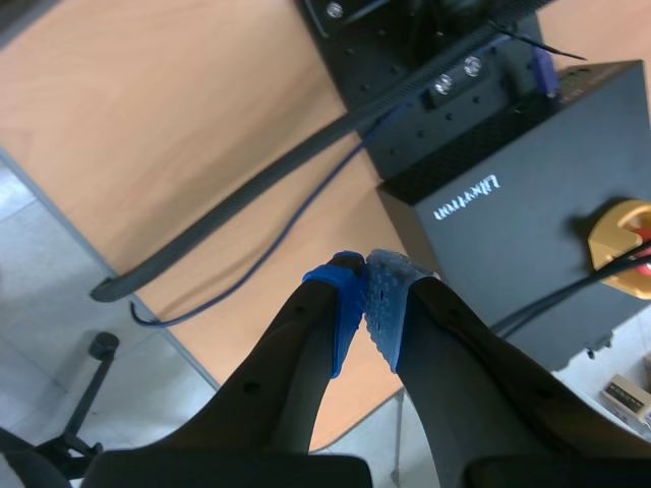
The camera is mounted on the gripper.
the black box at pixel column 508, row 203 depth from viewpoint (cm) = 32.1
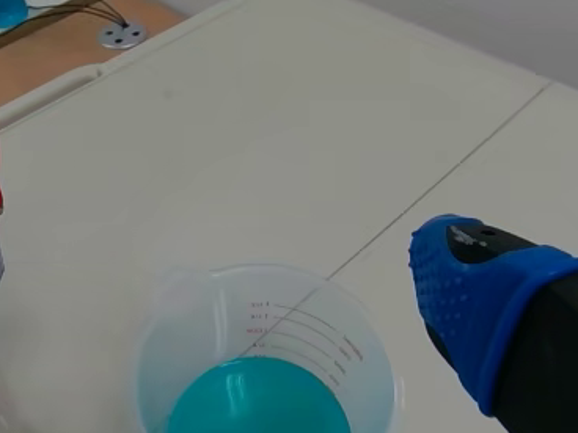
the point at column 38, row 345 depth from viewpoint (cm) = 31.4
